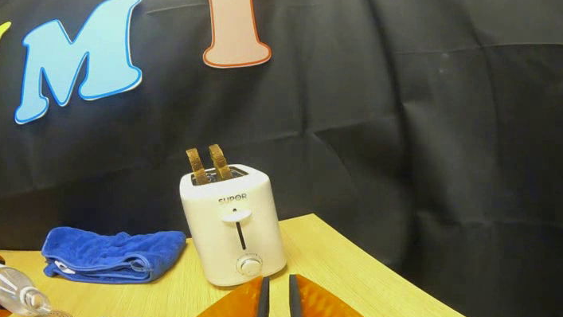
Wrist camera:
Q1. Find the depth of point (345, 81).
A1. 0.565 metres.

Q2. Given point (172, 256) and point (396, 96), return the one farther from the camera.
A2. Point (396, 96).

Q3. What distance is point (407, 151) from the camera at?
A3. 0.491 metres.

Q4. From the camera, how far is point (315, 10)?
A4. 0.569 metres.

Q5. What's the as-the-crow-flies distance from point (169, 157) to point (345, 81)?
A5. 0.441 metres.

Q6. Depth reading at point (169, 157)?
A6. 0.504 metres.

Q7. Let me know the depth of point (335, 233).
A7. 0.467 metres.

